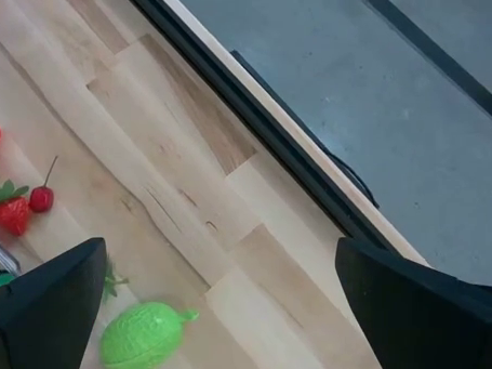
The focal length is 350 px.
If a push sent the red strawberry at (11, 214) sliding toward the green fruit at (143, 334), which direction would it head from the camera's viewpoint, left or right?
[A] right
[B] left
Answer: [A] right
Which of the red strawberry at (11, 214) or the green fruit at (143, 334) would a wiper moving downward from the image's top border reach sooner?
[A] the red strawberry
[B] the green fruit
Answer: [A] the red strawberry
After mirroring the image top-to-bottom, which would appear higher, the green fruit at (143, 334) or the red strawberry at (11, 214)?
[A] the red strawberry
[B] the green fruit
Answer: [B] the green fruit
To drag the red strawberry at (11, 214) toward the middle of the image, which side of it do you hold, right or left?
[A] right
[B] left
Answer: [A] right
